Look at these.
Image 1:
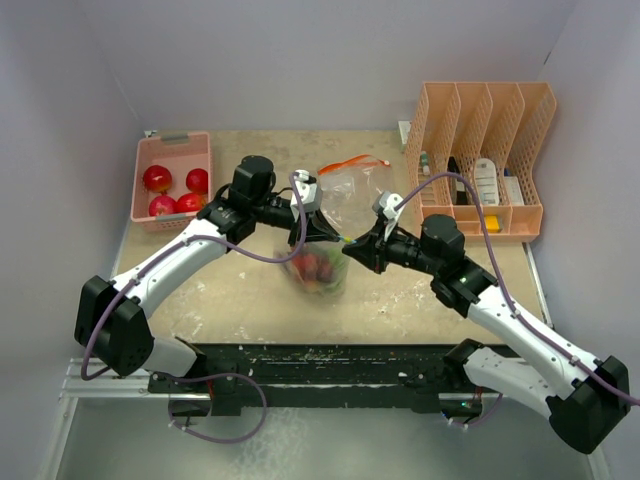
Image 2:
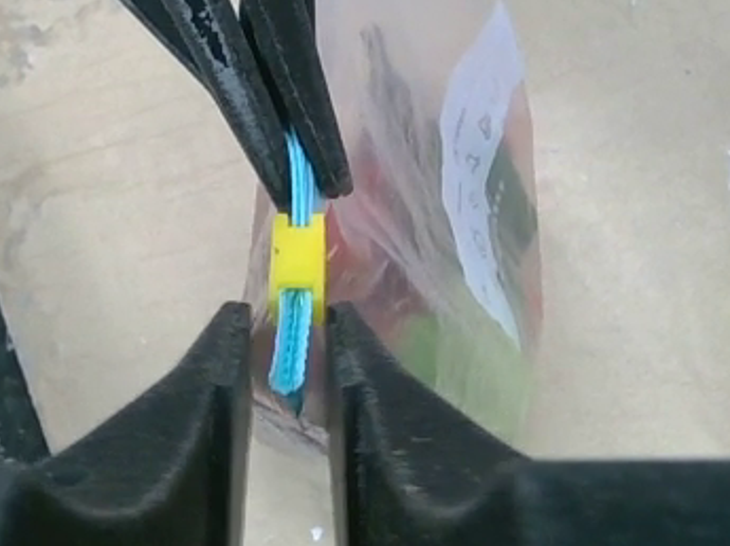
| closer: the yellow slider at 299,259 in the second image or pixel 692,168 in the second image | the yellow slider at 299,259 in the second image |
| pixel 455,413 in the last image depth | 4in |
